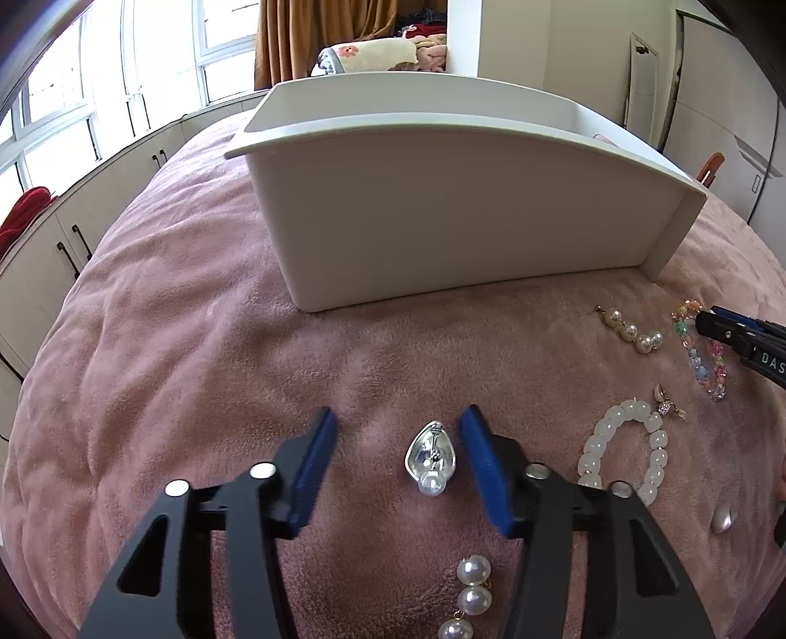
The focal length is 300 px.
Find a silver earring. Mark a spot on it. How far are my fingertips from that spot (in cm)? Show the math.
Where the fingertips would meet: at (395, 418), depth ≈ 13.1 cm
Silver earring: at (430, 457), depth ≈ 9.7 cm
Ahead = object depth - fingertip depth = 9.7 - 13.1 = -3.4 cm
Right of the fingertips ≈ 1.2 cm
Down from the fingertips ≈ 0.5 cm
Distance = √(ahead² + right² + down²) = √((-3.4)² + 1.2² + 0.5²) = 3.6 cm
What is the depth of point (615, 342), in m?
0.14
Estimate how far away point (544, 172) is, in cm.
10.3
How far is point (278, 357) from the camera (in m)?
0.13
